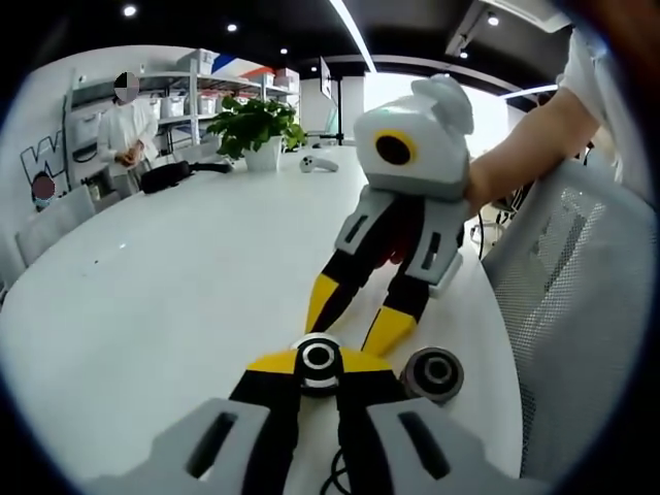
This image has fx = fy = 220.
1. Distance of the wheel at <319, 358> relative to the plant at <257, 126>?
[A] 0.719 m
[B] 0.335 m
[A] 0.719 m
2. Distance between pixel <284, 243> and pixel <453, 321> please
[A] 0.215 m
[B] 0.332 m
[A] 0.215 m
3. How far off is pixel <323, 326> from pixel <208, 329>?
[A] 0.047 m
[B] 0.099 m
[B] 0.099 m
